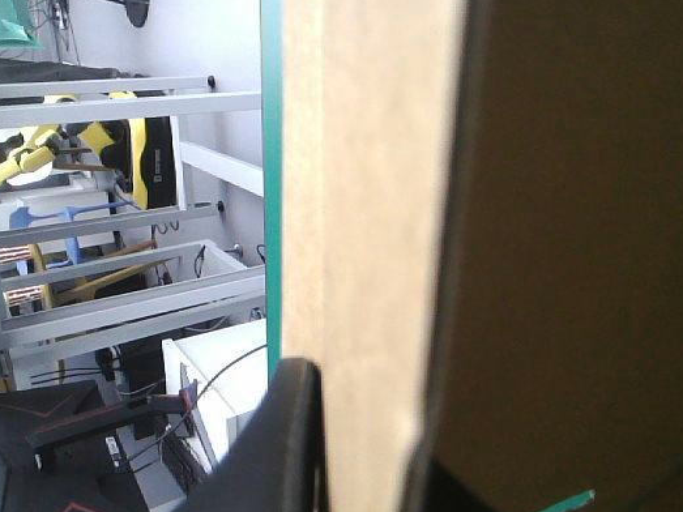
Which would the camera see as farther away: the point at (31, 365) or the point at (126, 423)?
The point at (31, 365) is the more distant one.
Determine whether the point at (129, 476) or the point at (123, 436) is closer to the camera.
It looks like the point at (129, 476) is nearer.
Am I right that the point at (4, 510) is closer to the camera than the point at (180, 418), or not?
Yep
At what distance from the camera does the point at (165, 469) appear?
1.72 meters, roughly.
